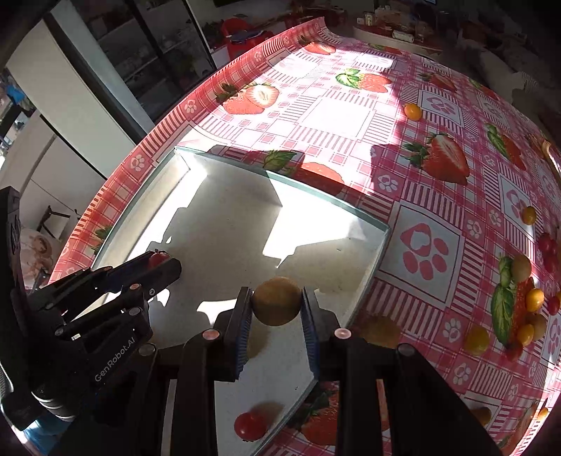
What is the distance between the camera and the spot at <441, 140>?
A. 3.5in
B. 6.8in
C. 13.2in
B.

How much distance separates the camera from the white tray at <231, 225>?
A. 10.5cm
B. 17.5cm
B.

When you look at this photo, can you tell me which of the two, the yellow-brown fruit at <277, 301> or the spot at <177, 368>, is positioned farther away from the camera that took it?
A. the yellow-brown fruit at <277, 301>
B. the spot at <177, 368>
A.

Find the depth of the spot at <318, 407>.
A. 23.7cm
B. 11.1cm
B.

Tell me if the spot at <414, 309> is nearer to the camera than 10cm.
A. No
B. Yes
A.

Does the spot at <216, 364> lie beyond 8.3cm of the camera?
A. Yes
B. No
B.

